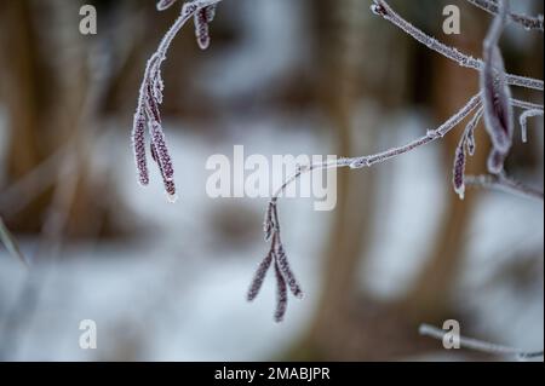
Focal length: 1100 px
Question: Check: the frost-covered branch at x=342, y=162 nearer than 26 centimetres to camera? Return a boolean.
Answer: false

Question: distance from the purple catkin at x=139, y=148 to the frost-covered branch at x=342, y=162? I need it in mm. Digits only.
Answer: 86

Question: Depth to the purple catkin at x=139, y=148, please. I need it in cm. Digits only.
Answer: 46.7

